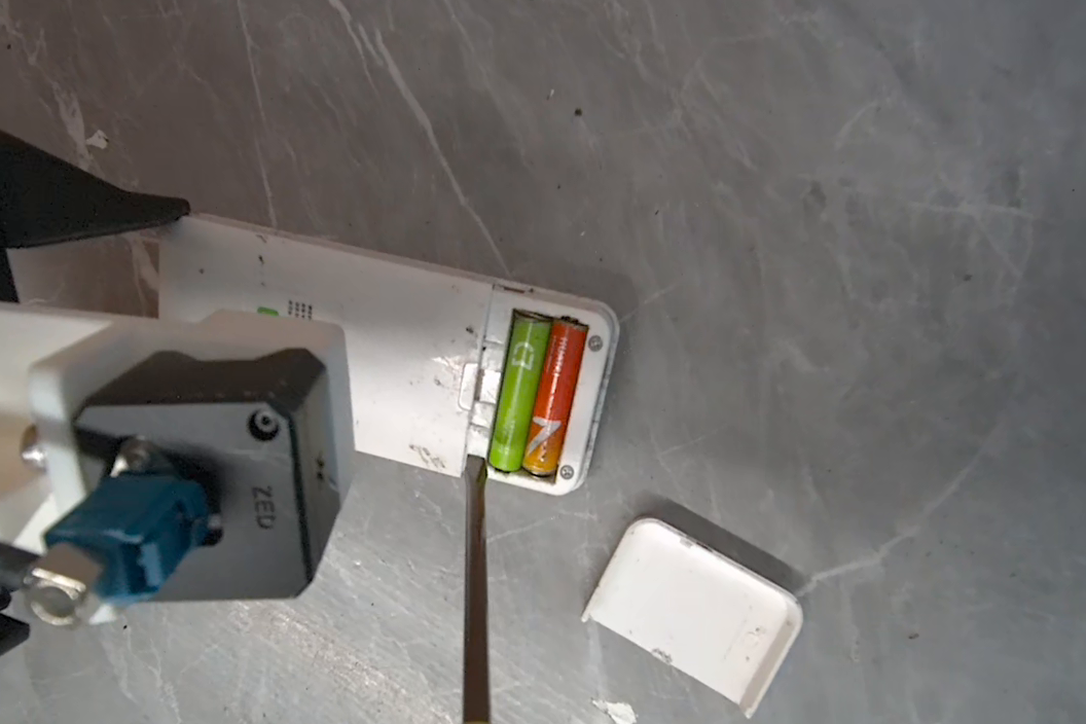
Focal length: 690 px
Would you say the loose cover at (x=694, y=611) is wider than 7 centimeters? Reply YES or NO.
NO
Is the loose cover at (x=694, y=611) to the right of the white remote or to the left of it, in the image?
right
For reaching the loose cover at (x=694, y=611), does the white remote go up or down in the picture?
down
